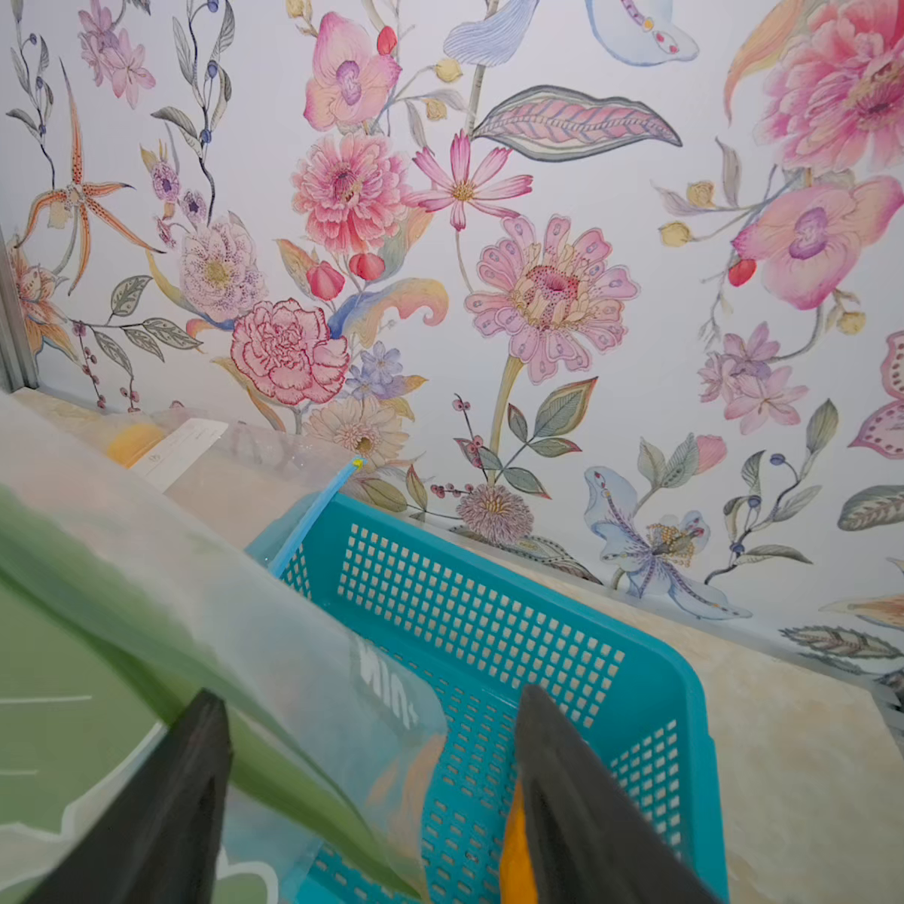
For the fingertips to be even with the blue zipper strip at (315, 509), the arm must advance 31.6 centimeters.
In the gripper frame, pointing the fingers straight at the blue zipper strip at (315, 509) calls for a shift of 6.1 centimeters left and 17.3 centimeters down.
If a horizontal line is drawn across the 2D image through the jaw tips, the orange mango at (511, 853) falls below it.
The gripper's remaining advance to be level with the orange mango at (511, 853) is 11.3 centimeters.
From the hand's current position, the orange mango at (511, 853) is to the right.
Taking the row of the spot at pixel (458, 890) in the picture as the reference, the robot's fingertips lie above it.
